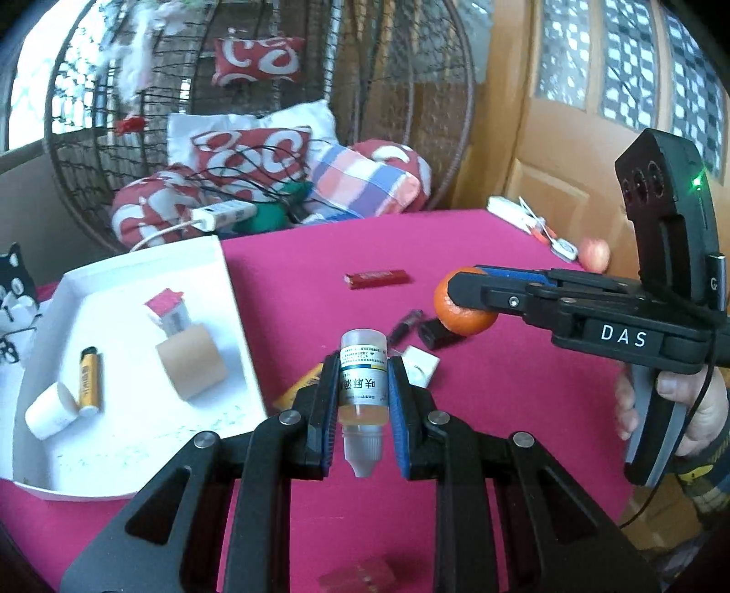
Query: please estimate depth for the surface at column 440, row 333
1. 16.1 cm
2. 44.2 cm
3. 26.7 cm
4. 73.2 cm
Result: 3. 26.7 cm
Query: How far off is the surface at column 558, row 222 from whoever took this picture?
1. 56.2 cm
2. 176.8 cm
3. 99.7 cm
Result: 1. 56.2 cm
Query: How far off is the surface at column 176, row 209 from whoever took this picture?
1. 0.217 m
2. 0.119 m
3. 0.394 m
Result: 3. 0.394 m
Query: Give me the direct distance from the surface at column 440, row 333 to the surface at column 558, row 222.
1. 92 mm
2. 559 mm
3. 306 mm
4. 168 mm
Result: 2. 559 mm
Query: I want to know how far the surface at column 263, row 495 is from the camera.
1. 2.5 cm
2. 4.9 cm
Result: 2. 4.9 cm
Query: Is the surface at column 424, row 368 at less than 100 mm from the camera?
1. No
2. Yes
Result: 1. No
